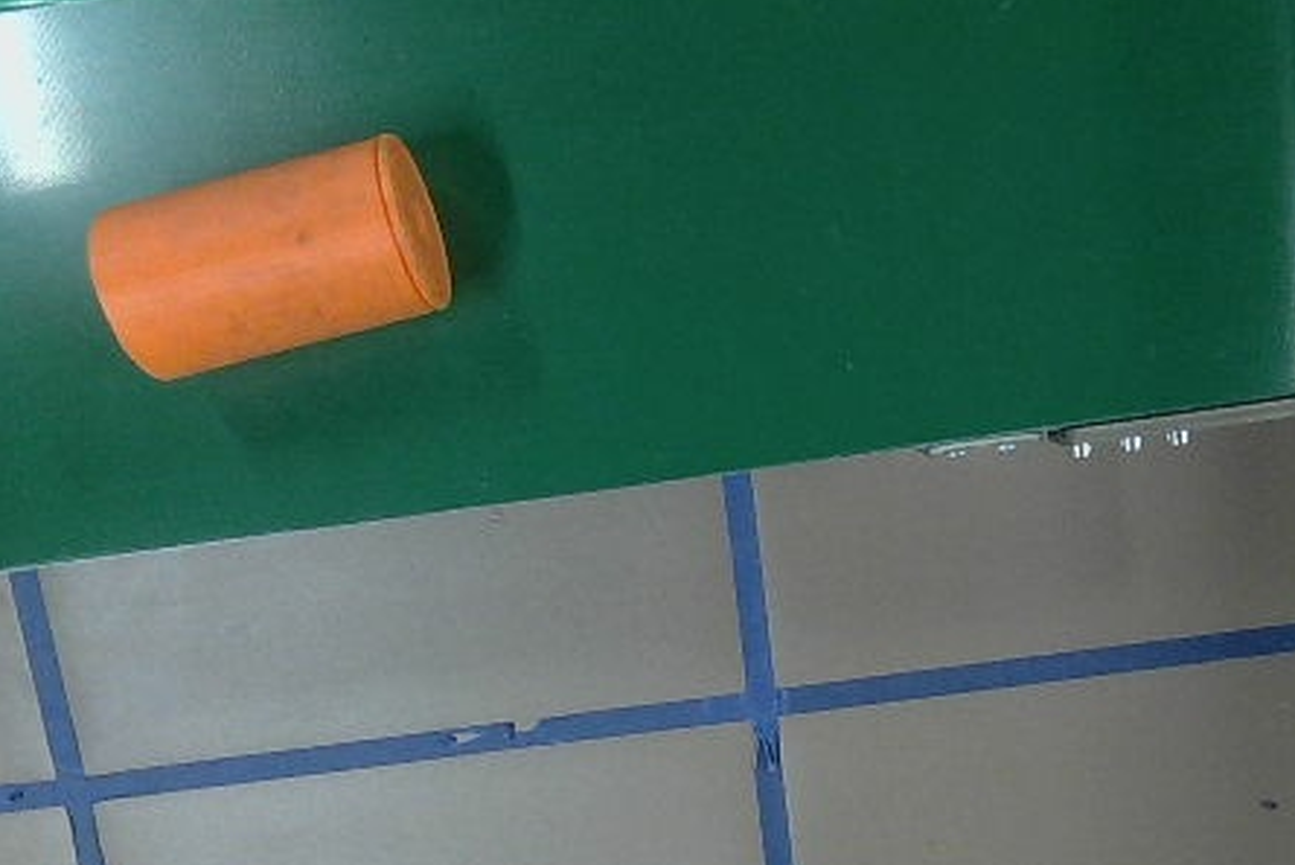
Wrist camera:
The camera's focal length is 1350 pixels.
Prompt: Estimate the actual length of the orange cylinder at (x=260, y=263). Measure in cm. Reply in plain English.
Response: Judging from the image, the orange cylinder at (x=260, y=263) is about 9 cm long.

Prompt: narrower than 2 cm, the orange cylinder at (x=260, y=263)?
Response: no

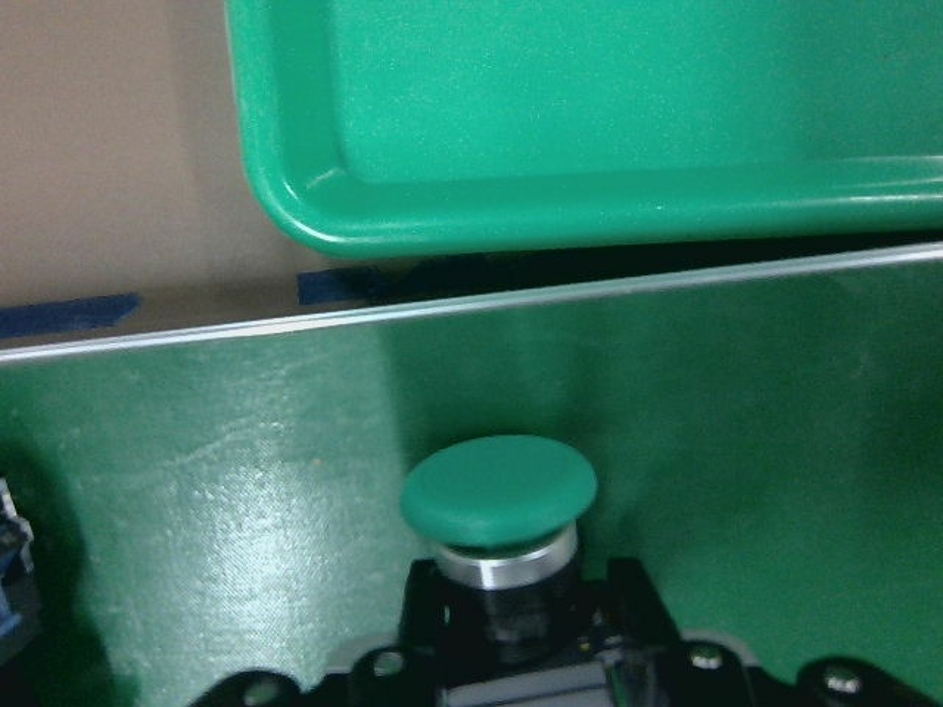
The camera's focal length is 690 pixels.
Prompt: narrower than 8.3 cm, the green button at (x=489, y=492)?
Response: yes

